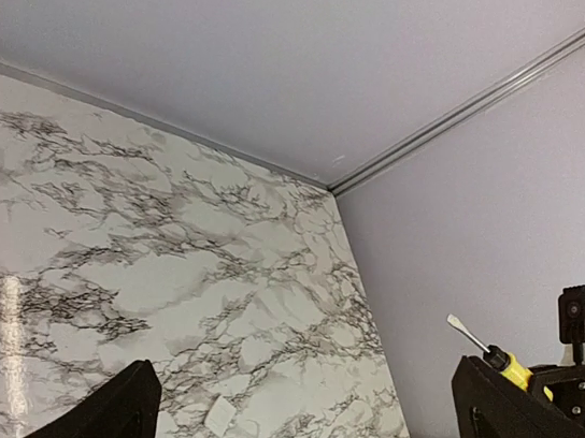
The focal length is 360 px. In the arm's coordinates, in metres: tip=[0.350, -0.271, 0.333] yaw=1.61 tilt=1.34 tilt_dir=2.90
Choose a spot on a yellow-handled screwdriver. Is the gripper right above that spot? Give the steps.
Yellow-handled screwdriver: at (500, 360)
Where the gripper would land: (48, 414)
Offset right in the picture ≈ 0.176 m
Offset up in the picture ≈ 0.037 m
Picture right, in the arm's axes = (cos(yaw), sin(yaw)) = (cos(1.61), sin(1.61)) = (-0.039, 0.999)
Picture up, in the arm's axes = (-sin(yaw), cos(yaw)) = (-0.999, -0.039)
Move = offset right × picture right + offset up × picture up = 0.176 × (-0.039, 0.999) + 0.037 × (-0.999, -0.039) = (-0.044, 0.174) m
Goal = tip + move = (0.350, -0.271) + (-0.044, 0.174) = (0.306, -0.097) m
Length of the move = √((-0.044)² + 0.174²) = 0.179 m
Lined up (within 0.02 m)? 0.179 ≥ 0.02, so no
